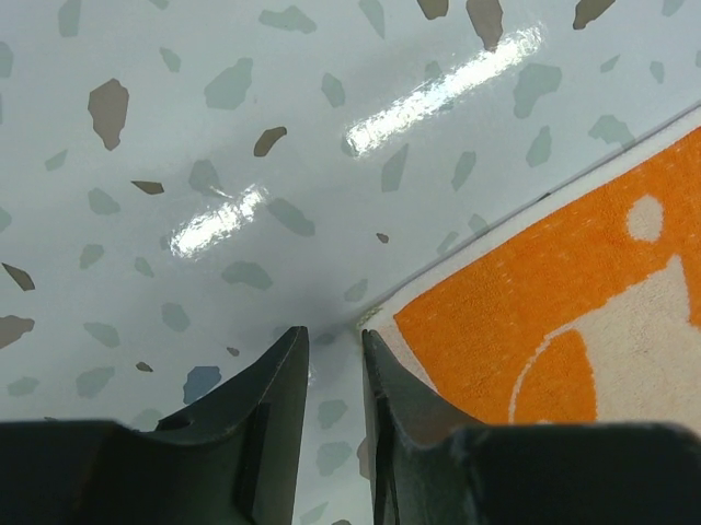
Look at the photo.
sideways alignment to the towel at <563, 319> (mm; positive means left)	-93
fingertip plane to the towel at <563, 319> (mm)	19
